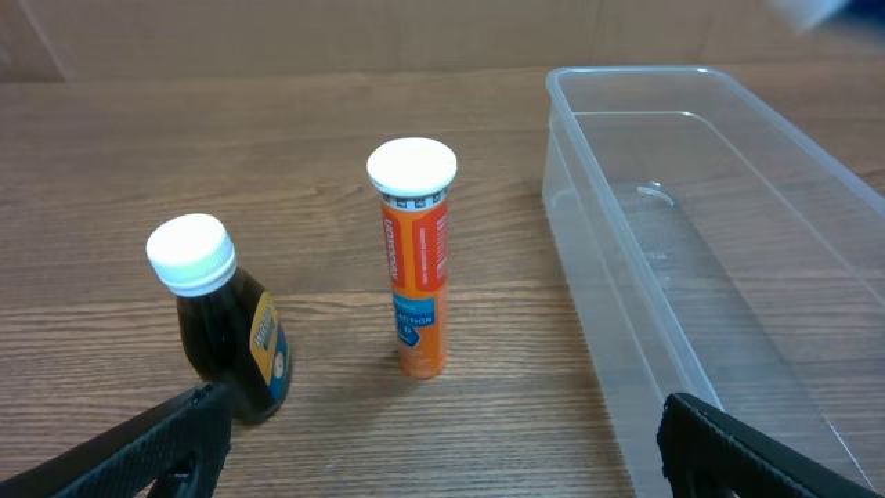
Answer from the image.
[request] Please check if the fingers are aligned to the dark bottle @ 235,343 within 1.8 in.
A. Yes
B. No
[reply] B. No
[request] Is the target, the container @ 716,226, left or right of where the fingers are?
A. left
B. right
[reply] B. right
[request] The dark bottle @ 235,343: how far in front of the fingers, along the direction the hand points?
A. 6.5 in
B. 12.3 in
C. 3.4 in
D. 1.8 in
[reply] C. 3.4 in
[request] Is the container @ 716,226 beyond where the jaws end up after a 4 in advance along their pointing direction?
A. Yes
B. No
[reply] A. Yes
